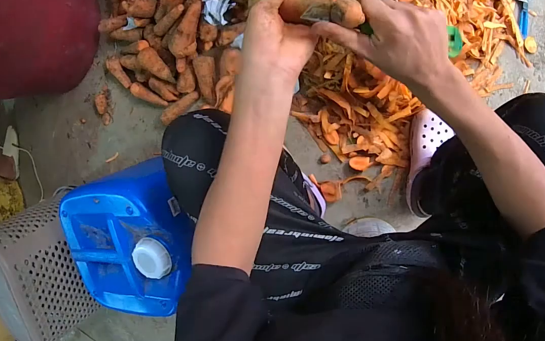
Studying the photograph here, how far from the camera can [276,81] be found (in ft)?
0.86

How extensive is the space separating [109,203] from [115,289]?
0.19 m

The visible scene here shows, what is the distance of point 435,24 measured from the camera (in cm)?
23.0

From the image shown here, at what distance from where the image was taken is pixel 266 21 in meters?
0.26

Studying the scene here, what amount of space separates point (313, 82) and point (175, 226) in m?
0.42

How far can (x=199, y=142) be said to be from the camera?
1.094 feet

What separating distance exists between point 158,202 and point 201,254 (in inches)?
8.90

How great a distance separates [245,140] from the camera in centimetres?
28.1

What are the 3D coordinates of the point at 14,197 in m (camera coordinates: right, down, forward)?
(-1.114, 0.136, 0.993)

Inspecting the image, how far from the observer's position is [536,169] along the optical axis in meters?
0.22

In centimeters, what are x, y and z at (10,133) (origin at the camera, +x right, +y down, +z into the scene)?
(-110.5, -13.0, 95.5)

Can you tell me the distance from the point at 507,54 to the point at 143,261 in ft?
2.94

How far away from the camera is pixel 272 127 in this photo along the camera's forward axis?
0.917 ft

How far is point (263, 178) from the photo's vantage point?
30.1 centimetres

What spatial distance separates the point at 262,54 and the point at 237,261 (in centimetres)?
20.4

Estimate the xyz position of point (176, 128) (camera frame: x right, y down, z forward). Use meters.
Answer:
(-0.115, -0.049, 0.356)

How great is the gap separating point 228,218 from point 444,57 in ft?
0.86

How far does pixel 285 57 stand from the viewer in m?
0.26
